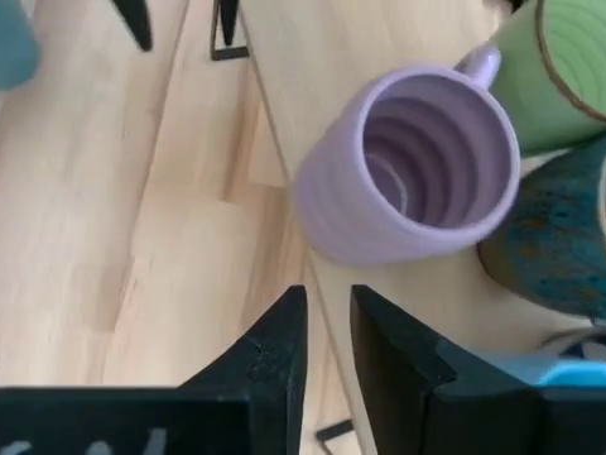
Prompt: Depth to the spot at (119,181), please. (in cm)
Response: about 38.2 centimeters

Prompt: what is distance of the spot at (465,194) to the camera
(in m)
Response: about 0.207 meters

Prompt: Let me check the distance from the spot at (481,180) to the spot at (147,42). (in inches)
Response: about 7.2 inches

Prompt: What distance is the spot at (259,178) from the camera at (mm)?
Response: about 415 millimeters

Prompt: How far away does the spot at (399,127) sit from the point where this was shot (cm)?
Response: about 22.4 centimeters

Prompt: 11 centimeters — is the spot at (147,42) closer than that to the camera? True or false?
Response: false

